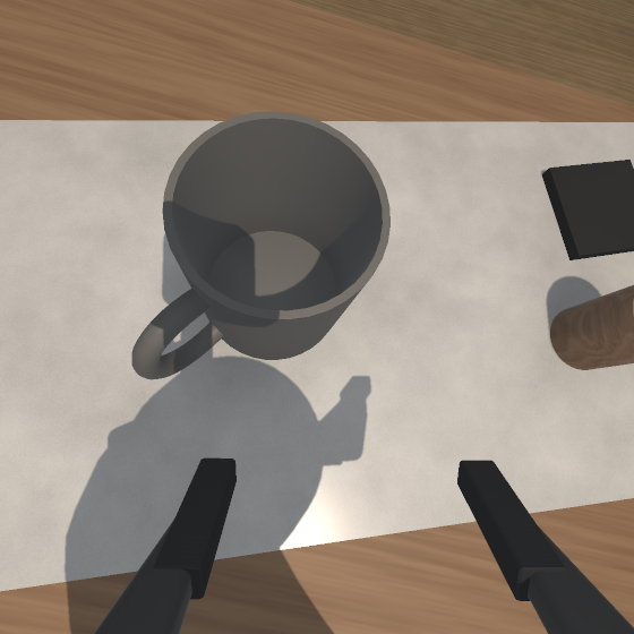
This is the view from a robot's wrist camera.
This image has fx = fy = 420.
Question: How far from the tile located at (593,207) is the cylinder located at (597,332)?
Answer: 4.0 in

Question: What is the distance between the camera and the cylinder located at (597,332)?
Answer: 8.7 in

Question: Estimate the distance from the camera to the mug located at (266,239).
Answer: 9.6 in

Question: I want to know how far pixel (228,144) is from the camera.
Answer: 6.3 in

Question: Pixel (265,392) and the tile located at (593,207): which of them is farther from the lens?
Answer: the tile located at (593,207)

